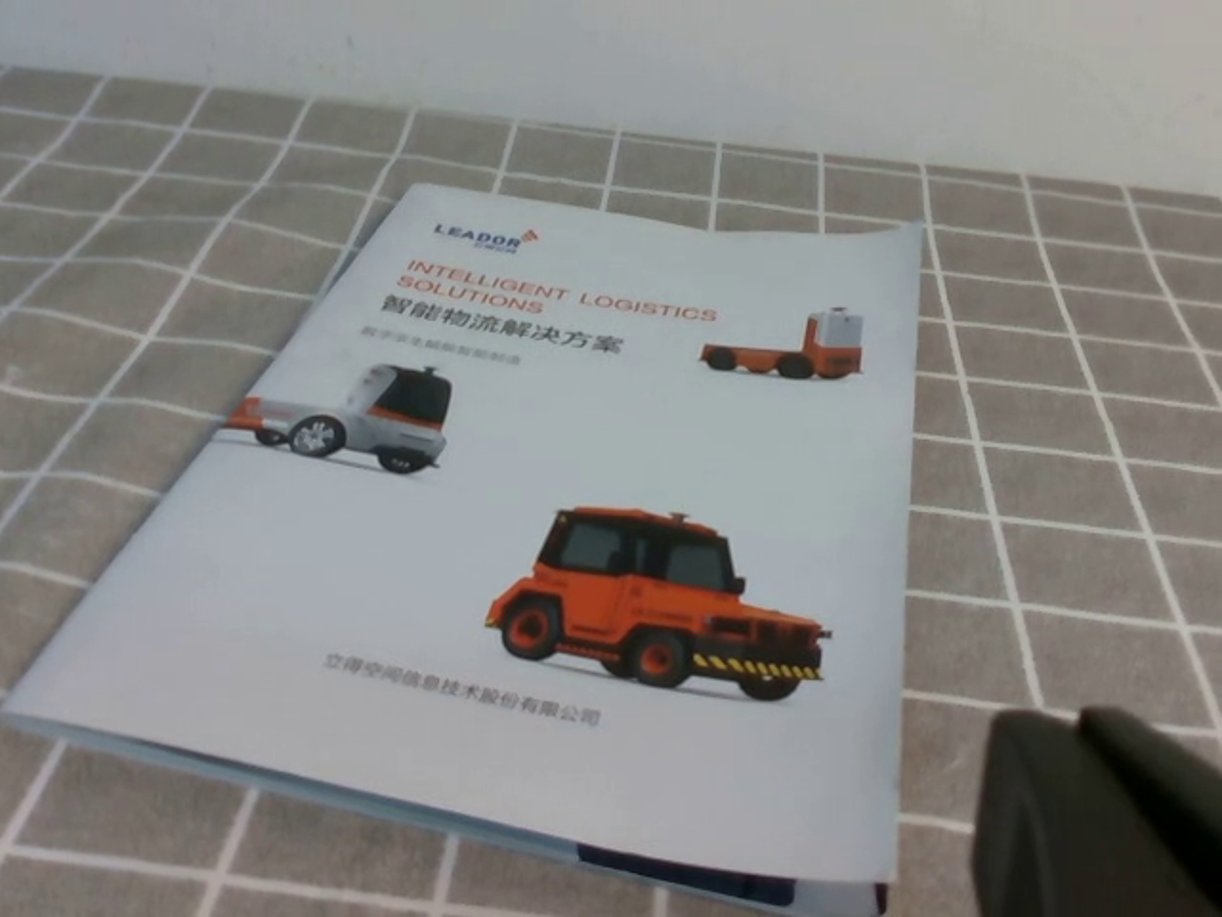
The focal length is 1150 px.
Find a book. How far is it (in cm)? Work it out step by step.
Pixel: (527, 568)
Endpoints: (153, 513), (903, 572)
Size in pixels = √((903 - 153)² + (572 - 513)²) = 752 px
Real size ≈ 22.1 cm
Distance from the camera = focal length × real size / size in pixels = 1150 × 22.1 / 752 = 33.8 cm
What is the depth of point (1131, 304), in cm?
48.4
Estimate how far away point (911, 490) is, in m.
0.382
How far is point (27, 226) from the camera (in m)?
0.460
